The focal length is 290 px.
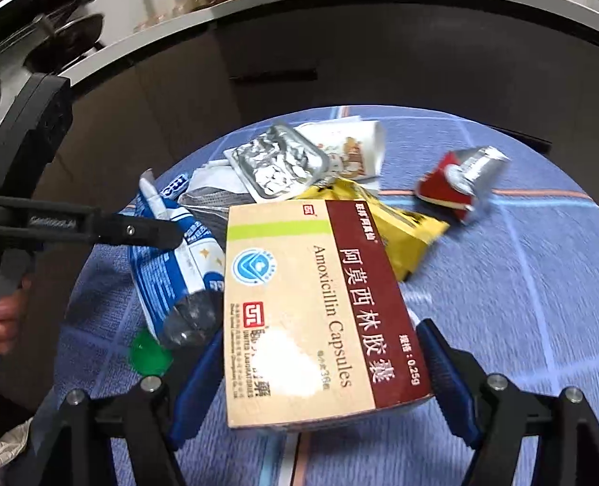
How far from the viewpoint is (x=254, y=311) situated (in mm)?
109

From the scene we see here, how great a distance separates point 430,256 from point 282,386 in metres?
0.151

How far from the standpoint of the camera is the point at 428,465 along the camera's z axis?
106mm

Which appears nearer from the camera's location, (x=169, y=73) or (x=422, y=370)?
(x=422, y=370)

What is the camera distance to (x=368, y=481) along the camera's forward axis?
0.109 metres

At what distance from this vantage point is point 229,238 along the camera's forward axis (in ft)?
0.432

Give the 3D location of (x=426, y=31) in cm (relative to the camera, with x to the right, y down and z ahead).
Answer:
(28.8, -50.9, 51.4)

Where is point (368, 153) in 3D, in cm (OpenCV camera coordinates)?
(5.7, -7.5, 23.2)

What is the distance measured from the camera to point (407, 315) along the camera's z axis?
0.109m

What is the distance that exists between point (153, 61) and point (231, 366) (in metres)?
0.888

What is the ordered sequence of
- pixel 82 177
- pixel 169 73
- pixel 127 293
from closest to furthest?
1. pixel 127 293
2. pixel 82 177
3. pixel 169 73

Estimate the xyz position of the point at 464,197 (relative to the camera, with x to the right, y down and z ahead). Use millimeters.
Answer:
(114, -32, 179)

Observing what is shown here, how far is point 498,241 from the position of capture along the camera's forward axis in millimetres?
187

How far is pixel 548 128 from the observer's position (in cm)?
49.7

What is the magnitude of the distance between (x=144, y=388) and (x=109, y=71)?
821 millimetres

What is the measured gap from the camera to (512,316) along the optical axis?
5.80 inches

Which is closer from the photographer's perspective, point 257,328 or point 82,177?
point 257,328

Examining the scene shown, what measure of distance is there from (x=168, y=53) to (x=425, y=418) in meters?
0.978

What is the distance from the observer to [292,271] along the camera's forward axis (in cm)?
12.1

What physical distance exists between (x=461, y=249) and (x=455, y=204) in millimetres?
34

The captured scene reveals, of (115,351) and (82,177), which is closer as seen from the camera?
(115,351)

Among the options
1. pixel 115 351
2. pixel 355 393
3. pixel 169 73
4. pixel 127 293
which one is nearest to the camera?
pixel 355 393

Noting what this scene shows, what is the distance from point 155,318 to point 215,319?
3.7 cm
